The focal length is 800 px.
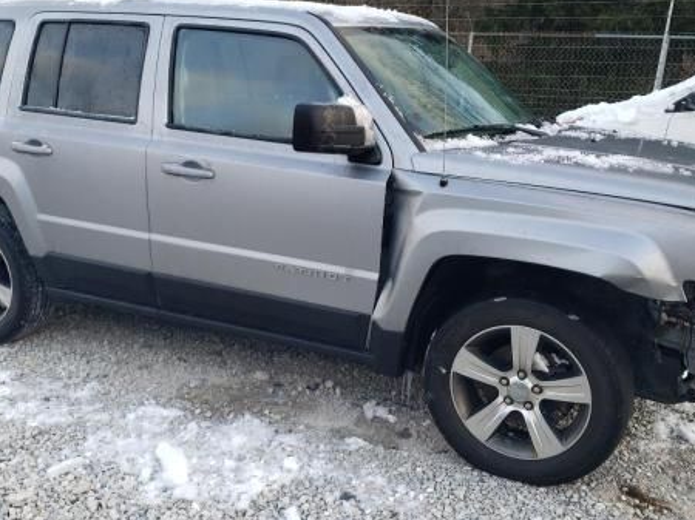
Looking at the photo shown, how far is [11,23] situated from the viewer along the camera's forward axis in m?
4.28

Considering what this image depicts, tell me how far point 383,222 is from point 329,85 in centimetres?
67

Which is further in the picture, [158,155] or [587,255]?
[158,155]

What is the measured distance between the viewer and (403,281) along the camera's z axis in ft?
10.9

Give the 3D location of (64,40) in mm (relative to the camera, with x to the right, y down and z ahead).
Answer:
(-1480, -1146, 4125)

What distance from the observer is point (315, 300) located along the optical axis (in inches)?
140

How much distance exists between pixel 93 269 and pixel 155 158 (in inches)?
29.9

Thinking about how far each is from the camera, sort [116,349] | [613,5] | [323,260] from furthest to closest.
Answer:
[613,5], [116,349], [323,260]

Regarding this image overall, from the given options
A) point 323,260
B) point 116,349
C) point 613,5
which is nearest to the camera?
point 323,260

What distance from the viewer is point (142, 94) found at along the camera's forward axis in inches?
152

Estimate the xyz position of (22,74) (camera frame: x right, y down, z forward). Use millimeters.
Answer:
(-1733, -988, 4208)

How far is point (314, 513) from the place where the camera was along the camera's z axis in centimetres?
309

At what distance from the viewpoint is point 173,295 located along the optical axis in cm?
396

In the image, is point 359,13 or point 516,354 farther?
point 359,13

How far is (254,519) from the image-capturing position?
3036mm

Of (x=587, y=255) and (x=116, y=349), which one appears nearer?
(x=587, y=255)

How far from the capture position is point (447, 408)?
11.1 feet

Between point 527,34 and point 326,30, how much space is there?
836cm

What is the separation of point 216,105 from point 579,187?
1702mm

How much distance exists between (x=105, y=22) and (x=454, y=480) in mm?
2785

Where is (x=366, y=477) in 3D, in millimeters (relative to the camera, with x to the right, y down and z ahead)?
(80, 911, 3344)

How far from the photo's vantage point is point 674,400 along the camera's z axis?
10.4 feet

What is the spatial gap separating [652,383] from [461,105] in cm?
155
